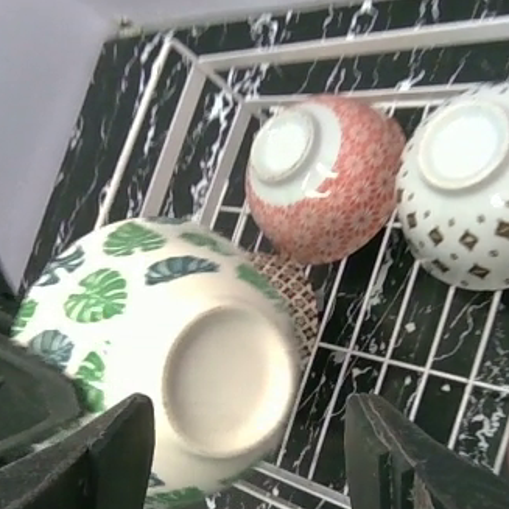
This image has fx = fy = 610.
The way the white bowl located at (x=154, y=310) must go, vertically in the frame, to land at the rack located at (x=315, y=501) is down.
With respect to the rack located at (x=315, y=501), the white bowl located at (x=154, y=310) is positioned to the left in the frame.
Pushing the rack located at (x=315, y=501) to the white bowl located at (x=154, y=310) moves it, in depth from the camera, closer
